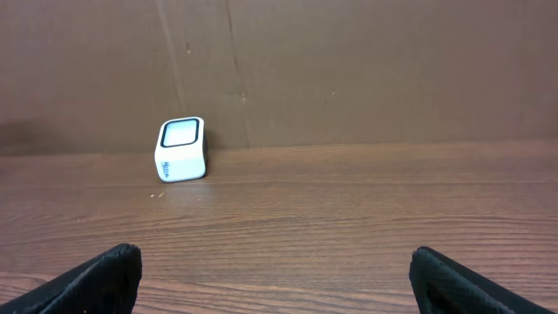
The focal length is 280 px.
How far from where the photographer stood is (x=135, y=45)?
0.598 m

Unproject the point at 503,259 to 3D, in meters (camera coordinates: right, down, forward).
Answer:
(0.247, 0.113, 0.304)

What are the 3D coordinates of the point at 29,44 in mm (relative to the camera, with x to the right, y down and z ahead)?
(-560, -251, 635)

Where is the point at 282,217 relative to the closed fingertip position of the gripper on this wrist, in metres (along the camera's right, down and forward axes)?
(0.010, 0.055, 0.317)

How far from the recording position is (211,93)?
2.030ft

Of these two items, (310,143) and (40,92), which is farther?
(40,92)

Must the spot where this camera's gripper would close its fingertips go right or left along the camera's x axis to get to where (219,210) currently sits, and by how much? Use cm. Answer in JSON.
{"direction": "left", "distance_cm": 8.9}

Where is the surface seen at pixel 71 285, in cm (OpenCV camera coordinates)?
(-4.8, 3.0, 6.5)

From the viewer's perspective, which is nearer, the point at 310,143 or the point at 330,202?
the point at 330,202

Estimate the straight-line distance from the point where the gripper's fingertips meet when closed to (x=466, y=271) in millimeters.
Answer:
54

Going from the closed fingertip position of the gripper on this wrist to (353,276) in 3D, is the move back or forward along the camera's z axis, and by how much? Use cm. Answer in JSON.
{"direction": "forward", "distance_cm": 21.1}

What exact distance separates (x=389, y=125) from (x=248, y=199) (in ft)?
1.103

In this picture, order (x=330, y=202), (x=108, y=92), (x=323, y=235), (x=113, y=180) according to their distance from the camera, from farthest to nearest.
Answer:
1. (x=108, y=92)
2. (x=113, y=180)
3. (x=330, y=202)
4. (x=323, y=235)

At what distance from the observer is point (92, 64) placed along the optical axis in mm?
631

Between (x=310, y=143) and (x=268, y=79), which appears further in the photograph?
(x=310, y=143)

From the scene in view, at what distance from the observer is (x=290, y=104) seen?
60.2 centimetres

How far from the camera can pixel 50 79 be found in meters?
0.666

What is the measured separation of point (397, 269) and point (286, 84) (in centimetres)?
40.4

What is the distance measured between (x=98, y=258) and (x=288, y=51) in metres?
0.538

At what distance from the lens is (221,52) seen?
577 mm

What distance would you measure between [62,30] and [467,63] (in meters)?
0.829

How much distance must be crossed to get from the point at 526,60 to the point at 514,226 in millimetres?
336

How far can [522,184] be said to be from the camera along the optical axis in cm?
42.2

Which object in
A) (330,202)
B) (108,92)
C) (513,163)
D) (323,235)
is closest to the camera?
(323,235)

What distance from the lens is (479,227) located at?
0.351 m

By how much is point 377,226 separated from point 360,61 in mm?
325

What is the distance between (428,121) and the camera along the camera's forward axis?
22.55 inches
